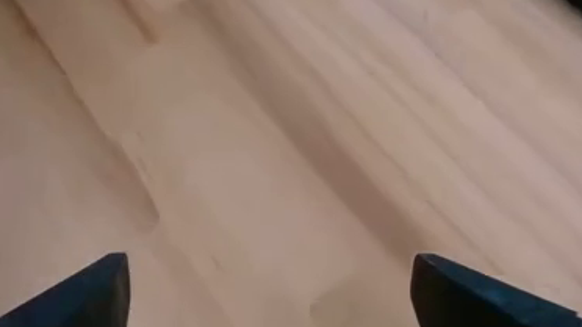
Query: Could you estimate how far the point at (49, 233) is from the camera? A rough figure will do.
Result: Around 330mm
Query: Estimate how far the point at (565, 96) lies from the point at (579, 105) in the physical scene. A rough figure will do.
Result: Around 12mm
Query: Between the point at (229, 212) and the point at (565, 96), what's closest to the camera?
Result: The point at (229, 212)
Query: If I'm looking through this camera, how far away is the point at (579, 105)? A rough figure will do.
Result: Around 421mm
Query: What's the as-the-crow-flies distance from the point at (49, 233) to the point at (52, 144)? A rough figure will do.
Result: Around 72mm
Query: The point at (473, 2) further away than the point at (138, 288)?
Result: Yes
Query: How far away from the viewer does the point at (52, 144) sit? A rough figure will do.
Result: Around 362mm
